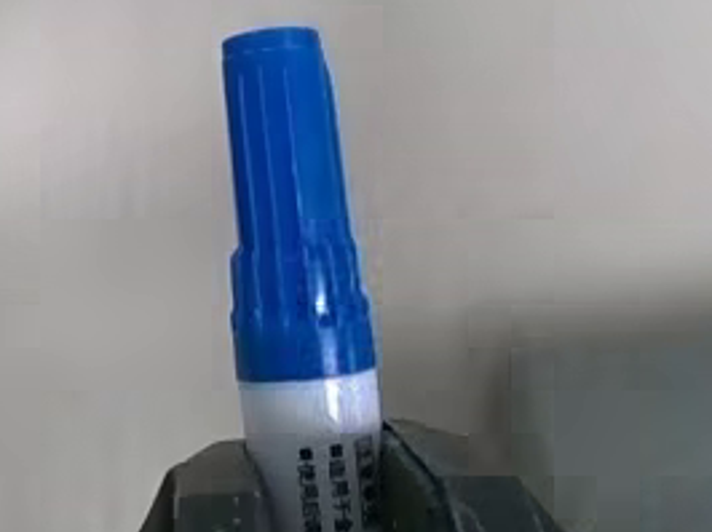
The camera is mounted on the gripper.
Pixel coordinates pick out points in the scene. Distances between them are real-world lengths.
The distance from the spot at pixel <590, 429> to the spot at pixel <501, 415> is 1.2 centimeters.
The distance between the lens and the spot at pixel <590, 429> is 14.7 centimeters.
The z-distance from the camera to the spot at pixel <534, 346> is 15.6 centimeters.
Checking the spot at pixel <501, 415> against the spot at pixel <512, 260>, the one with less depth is the spot at pixel <501, 415>.
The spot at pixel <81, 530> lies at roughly 16.8 centimeters from the camera.
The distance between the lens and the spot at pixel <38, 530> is 16.8 centimeters.
